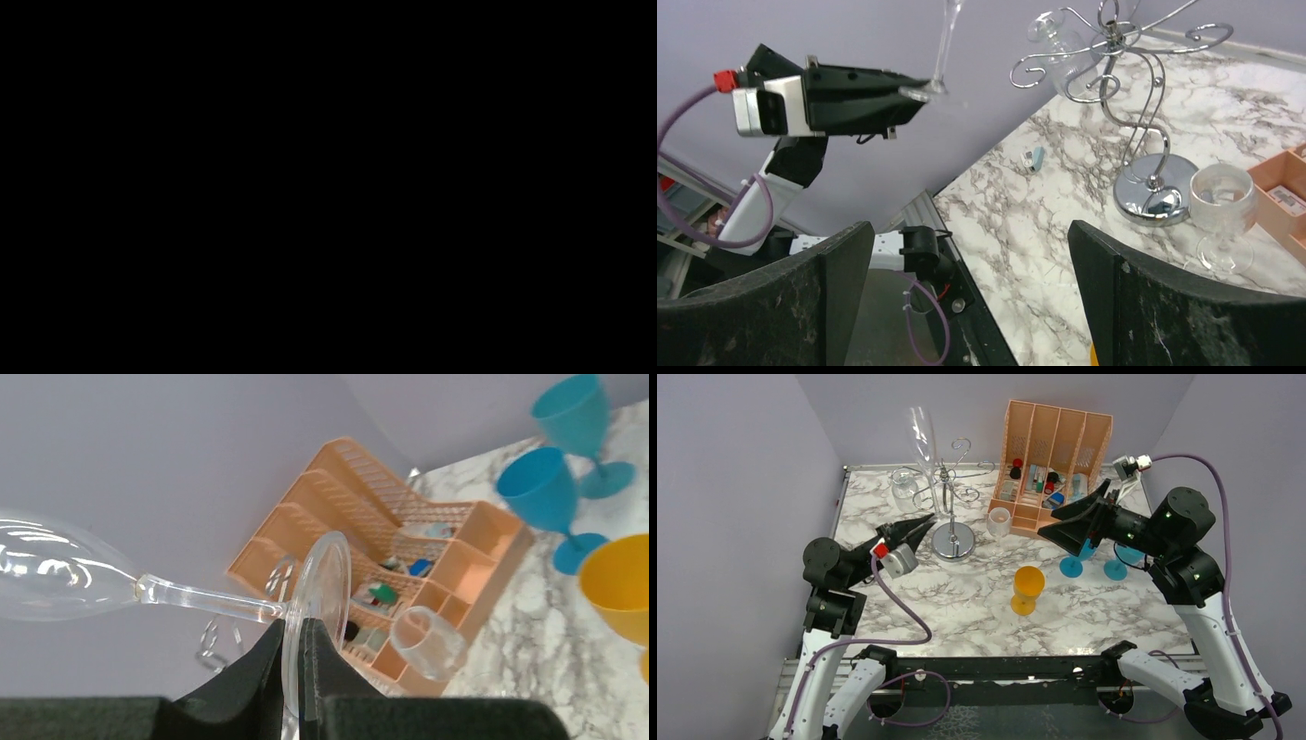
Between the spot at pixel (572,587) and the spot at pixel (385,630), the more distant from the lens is the spot at pixel (385,630).
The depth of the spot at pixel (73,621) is 57.9 cm.
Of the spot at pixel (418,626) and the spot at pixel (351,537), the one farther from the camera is the spot at pixel (351,537).
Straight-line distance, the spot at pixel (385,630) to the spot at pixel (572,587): 29.3 cm.
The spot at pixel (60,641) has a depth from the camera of 56.7 cm.
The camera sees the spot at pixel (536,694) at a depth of 48.9 cm.
